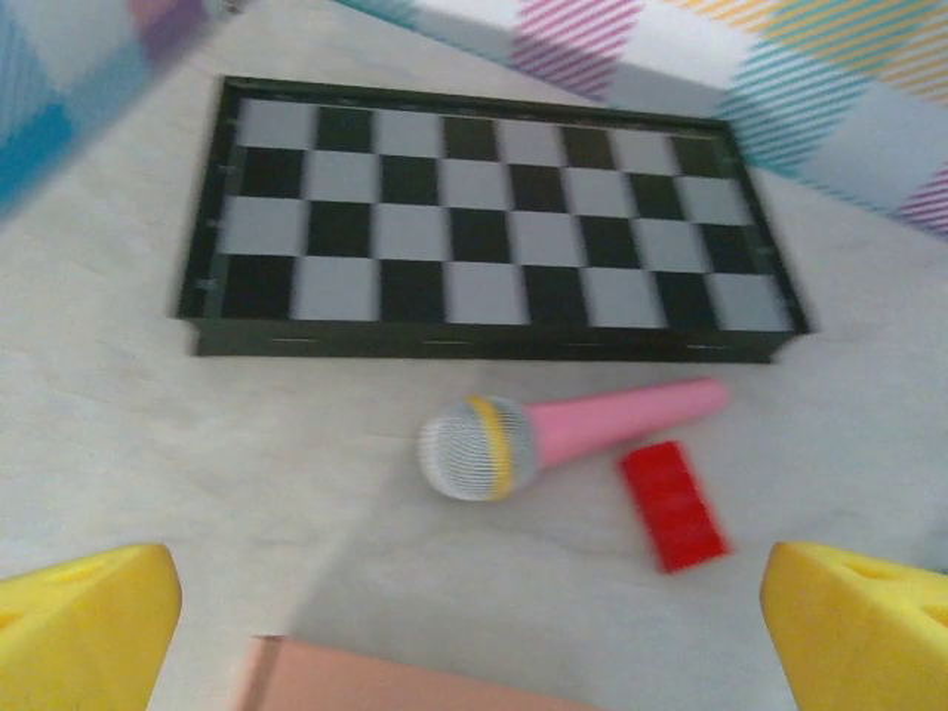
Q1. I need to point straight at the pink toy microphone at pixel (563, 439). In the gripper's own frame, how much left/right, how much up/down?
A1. Right by 0.049m / down by 0.092m

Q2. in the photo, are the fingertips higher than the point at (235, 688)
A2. Yep

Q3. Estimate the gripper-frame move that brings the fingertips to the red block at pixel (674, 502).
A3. Right by 0.107m / down by 0.125m / forward by 0.166m

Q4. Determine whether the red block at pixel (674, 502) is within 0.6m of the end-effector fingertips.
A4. Yep

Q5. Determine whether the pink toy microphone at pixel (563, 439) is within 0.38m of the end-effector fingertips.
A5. Yep

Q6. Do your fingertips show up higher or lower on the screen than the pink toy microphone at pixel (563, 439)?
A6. Lower

